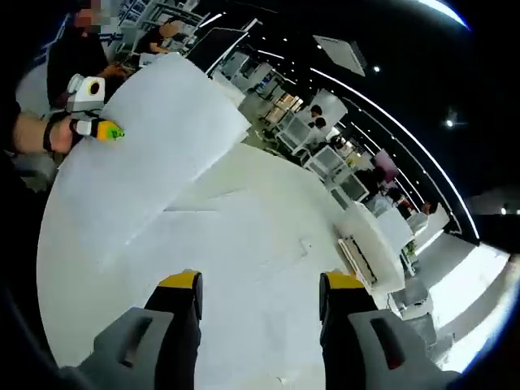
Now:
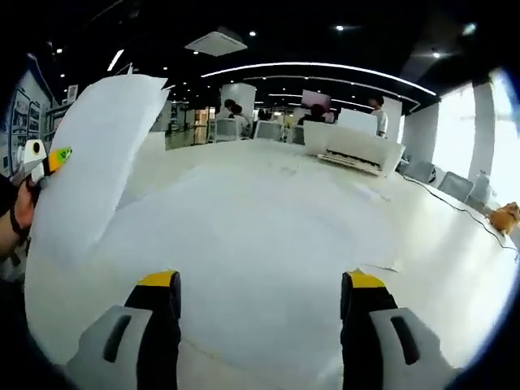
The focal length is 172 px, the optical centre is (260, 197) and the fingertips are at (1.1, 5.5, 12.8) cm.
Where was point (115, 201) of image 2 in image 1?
[155, 215]
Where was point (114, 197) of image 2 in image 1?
[155, 212]
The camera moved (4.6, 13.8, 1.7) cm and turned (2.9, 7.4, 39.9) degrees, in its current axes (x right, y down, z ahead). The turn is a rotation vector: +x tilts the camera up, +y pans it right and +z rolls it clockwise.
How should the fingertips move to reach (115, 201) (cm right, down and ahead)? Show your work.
In image 1: (155, 215)
Lens distortion: too large to triangulate
Depth by eye ≈ 14.8 cm
Right of the camera ≈ -17.0 cm
Down from the camera ≈ 0.4 cm
From the fingertips = (right, down, depth) - fingertips = (-17.0, 0.4, 14.8) - (1.1, 5.5, 12.8) = (-18.1, -5.1, 2.0) cm
Would the fingertips close on that exact spot? no
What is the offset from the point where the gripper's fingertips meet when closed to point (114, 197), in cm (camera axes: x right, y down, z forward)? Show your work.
In image 1: (155, 212)
Lens distortion: too large to triangulate
Depth by eye ≈ 14.4 cm
Right of the camera ≈ -16.8 cm
Down from the camera ≈ -0.1 cm
From the fingertips = (right, down, depth) - fingertips = (-16.8, -0.1, 14.4) - (1.1, 5.5, 12.8) = (-17.9, -5.6, 1.6) cm
Would the fingertips close on that exact spot? no
